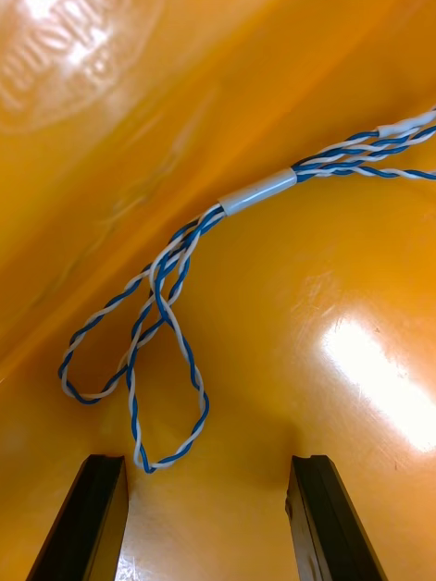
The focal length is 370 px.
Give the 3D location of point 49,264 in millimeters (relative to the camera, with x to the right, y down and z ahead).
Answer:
(-43, -7, 92)

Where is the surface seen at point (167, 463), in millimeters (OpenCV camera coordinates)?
(-15, 49, 104)

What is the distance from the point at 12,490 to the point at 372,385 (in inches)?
4.27

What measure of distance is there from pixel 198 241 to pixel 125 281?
2.2cm

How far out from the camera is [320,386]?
0.351 ft

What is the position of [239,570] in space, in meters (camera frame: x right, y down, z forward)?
(0.007, 0.087, 0.113)

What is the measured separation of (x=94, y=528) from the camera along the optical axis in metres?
0.08

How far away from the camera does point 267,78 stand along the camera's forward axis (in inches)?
3.70

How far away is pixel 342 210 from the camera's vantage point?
0.330 ft

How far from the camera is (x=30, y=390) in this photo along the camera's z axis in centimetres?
9.8

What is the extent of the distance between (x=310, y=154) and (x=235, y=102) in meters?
0.02

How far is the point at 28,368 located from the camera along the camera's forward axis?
0.318ft

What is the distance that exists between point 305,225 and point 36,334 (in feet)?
0.26

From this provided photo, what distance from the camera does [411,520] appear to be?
11.7cm

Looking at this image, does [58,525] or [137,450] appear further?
[137,450]

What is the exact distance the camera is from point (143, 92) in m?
0.09

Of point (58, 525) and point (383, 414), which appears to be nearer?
point (58, 525)

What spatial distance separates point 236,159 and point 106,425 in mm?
81

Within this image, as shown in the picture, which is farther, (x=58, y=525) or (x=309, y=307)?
(x=309, y=307)

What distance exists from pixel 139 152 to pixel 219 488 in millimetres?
97

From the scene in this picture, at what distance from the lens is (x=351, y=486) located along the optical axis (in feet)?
0.37
